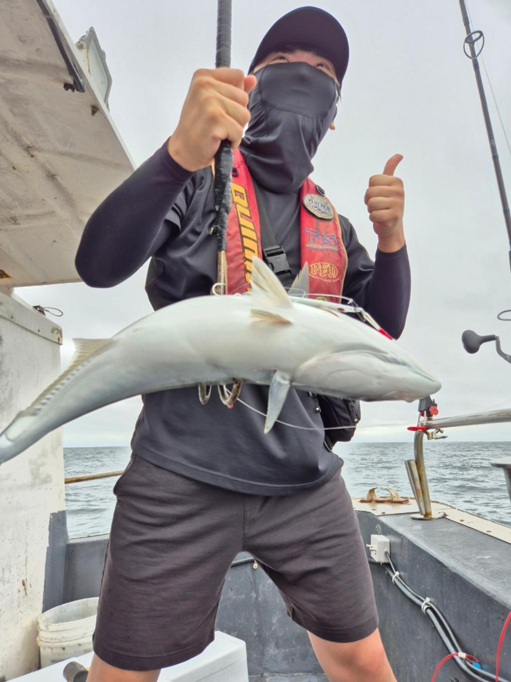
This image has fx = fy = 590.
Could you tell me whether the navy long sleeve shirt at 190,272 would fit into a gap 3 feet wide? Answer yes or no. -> yes
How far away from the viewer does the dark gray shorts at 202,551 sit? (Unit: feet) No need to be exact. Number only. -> 4
